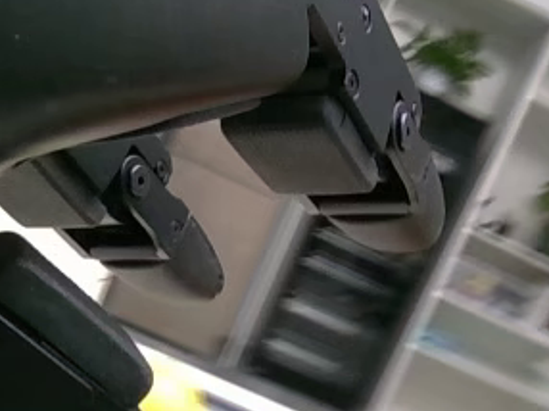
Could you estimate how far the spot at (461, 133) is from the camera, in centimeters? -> approx. 401.2 centimeters
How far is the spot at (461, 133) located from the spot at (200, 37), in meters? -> approx. 4.069 meters
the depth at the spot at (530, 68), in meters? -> approx. 3.917 meters
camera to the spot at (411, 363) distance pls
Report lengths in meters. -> approx. 3.730 meters
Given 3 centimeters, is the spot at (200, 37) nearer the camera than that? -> no
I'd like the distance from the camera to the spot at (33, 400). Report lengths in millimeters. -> approx. 89 millimeters
